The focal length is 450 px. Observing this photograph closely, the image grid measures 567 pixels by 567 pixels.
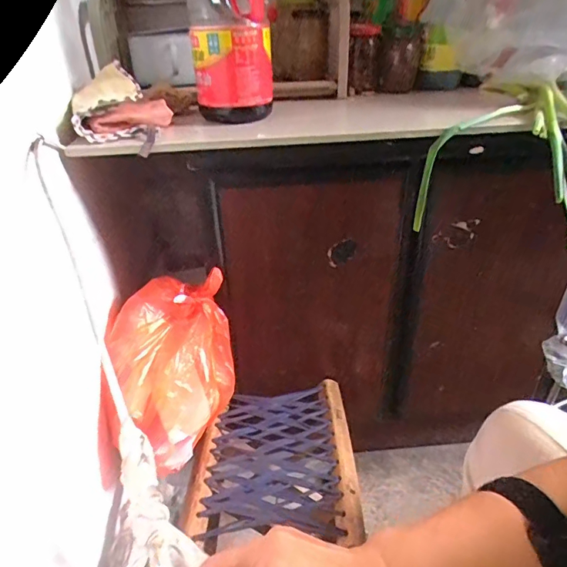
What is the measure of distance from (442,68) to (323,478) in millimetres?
722

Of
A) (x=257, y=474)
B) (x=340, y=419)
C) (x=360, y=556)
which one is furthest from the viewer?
(x=340, y=419)

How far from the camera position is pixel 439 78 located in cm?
81.9

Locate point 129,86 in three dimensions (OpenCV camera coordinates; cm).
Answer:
(-20.5, -26.1, 59.4)

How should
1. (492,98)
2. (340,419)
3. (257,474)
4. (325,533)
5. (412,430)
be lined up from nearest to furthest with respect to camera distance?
(325,533) < (257,474) < (340,419) < (492,98) < (412,430)

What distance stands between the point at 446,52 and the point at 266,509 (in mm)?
798

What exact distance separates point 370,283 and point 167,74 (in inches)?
19.56

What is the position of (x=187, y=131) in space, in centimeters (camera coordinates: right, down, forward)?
(-14.4, -22.9, 67.3)

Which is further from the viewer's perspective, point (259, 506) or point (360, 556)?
point (259, 506)

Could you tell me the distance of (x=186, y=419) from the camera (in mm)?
625

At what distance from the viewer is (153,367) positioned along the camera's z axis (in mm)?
647

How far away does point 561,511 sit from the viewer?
281 mm

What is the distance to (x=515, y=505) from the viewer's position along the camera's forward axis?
11.22 inches

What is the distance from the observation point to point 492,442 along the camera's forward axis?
0.496 meters

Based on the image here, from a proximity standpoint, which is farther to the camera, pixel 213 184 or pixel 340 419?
pixel 340 419

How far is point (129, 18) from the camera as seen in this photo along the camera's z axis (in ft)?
2.874

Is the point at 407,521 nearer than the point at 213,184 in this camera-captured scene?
No

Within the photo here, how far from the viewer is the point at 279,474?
26.64 inches

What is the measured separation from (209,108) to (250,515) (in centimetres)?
58.2

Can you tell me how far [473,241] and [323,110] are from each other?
1.147 ft

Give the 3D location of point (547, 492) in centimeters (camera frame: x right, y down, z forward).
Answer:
(17.0, 13.5, 28.9)

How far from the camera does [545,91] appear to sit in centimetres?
62.9

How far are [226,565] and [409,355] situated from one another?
26.20 inches
